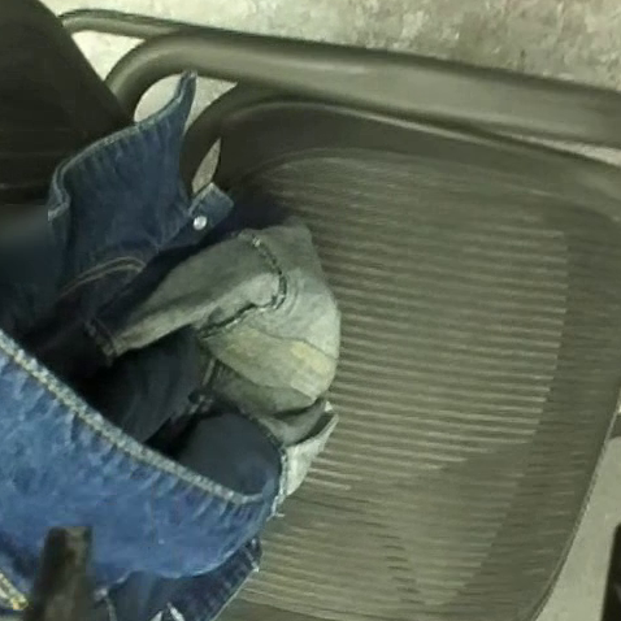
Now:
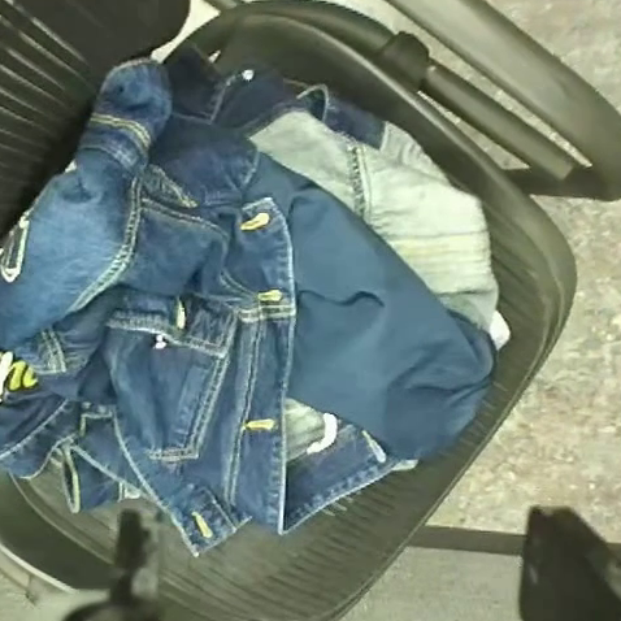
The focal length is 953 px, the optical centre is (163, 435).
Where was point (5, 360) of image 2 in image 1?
hidden
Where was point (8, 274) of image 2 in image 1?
hidden
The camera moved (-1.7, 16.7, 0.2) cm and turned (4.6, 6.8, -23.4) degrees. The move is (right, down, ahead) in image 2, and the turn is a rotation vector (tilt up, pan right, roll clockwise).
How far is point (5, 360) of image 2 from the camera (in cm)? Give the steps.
Match in image 1: hidden, so can't triangulate
Estimated depth ≈ 70.4 cm
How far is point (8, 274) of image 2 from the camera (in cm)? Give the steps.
Match in image 1: hidden, so can't triangulate
Estimated depth ≈ 62.2 cm
